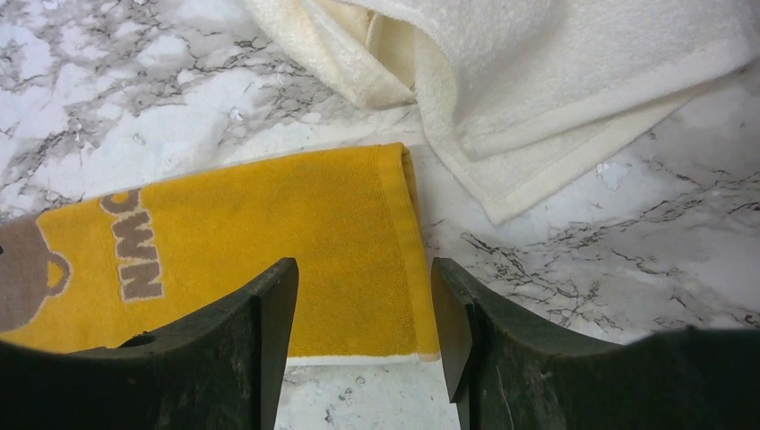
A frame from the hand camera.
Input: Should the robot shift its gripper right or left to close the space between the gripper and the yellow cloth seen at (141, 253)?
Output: left
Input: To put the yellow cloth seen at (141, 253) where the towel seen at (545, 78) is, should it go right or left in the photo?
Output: right
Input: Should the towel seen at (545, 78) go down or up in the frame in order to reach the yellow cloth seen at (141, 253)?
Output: down
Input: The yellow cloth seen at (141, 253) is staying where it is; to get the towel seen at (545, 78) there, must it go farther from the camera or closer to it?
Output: farther
